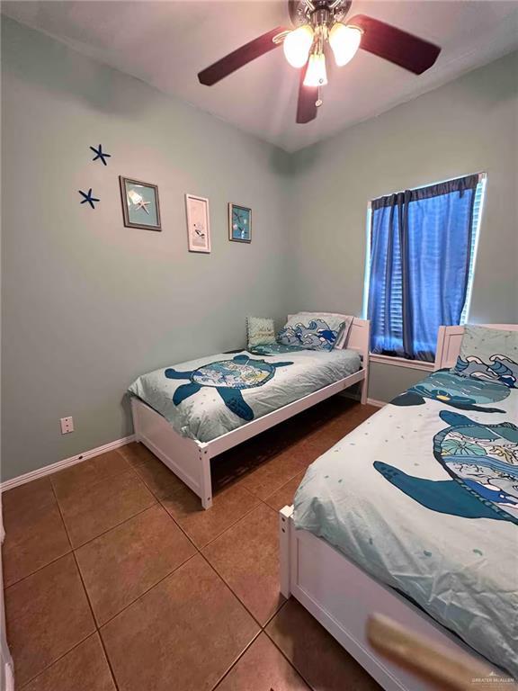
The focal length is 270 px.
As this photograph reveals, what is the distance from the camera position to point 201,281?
2562 mm

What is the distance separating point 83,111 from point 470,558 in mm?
2911

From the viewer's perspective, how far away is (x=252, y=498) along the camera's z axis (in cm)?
164

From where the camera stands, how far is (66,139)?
1.76 metres

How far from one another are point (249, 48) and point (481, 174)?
187cm

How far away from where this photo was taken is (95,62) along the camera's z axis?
1.82 m

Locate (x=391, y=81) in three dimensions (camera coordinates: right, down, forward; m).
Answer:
(1.00, -1.99, 2.04)

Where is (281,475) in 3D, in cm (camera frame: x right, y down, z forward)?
(16, 88, 184)

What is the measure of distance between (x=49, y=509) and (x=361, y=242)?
10.6ft

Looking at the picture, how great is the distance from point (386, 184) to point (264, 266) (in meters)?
1.39

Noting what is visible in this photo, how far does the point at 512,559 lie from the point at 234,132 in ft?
11.0

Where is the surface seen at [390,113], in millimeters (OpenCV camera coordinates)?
(1159, -2036, 2379)

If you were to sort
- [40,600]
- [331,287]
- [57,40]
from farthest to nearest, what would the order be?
[331,287] → [57,40] → [40,600]

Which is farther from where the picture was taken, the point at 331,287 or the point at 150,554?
the point at 331,287

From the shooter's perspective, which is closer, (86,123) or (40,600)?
(40,600)

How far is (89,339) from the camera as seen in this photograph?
1979 millimetres

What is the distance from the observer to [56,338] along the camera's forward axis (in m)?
1.84

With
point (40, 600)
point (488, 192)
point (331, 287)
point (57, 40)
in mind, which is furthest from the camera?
point (331, 287)

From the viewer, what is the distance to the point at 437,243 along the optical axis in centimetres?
228

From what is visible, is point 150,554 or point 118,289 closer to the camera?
point 150,554

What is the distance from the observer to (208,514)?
60.5 inches

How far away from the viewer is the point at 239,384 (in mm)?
1873

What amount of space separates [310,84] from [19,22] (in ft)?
5.66
